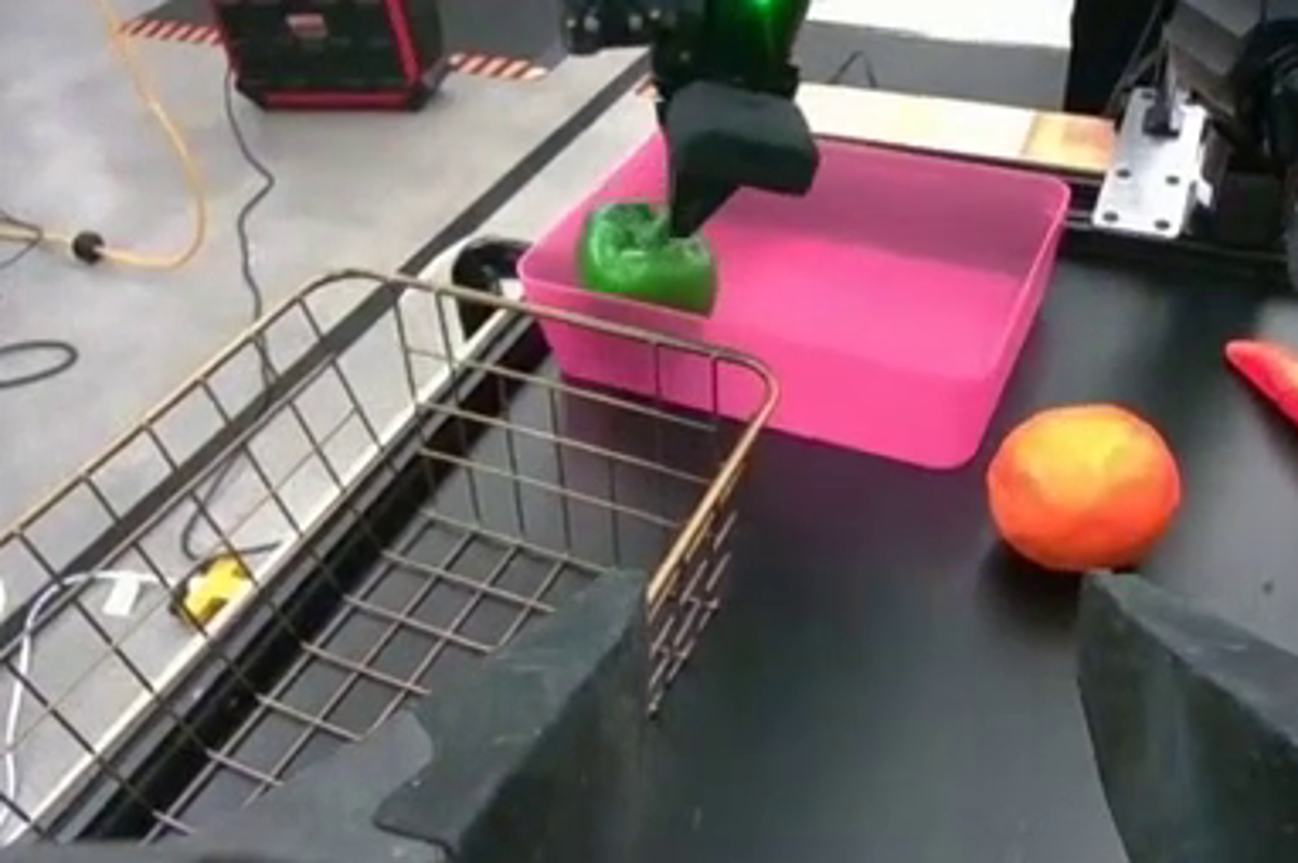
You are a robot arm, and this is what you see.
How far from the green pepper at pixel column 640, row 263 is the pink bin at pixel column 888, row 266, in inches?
Around 6.7 in, point to point.
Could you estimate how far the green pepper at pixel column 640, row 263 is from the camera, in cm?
Close to 56.2 cm.
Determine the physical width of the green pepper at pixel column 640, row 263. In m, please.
roughly 0.051 m
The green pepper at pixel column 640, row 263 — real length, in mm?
72 mm.
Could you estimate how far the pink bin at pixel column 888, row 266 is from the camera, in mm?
About 661 mm from the camera.
